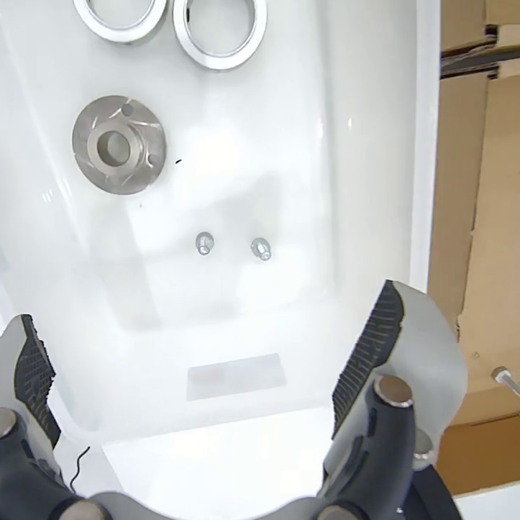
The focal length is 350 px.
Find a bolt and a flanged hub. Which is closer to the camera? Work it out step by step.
Bolt: at (513, 385), depth ≈ 28.2 cm
Flanged hub: at (119, 144), depth ≈ 19.5 cm
Comparison: 19.5 < 28.2
Answer: flanged hub
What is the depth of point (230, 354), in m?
0.286
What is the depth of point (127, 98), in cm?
19.5
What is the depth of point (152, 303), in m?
0.264
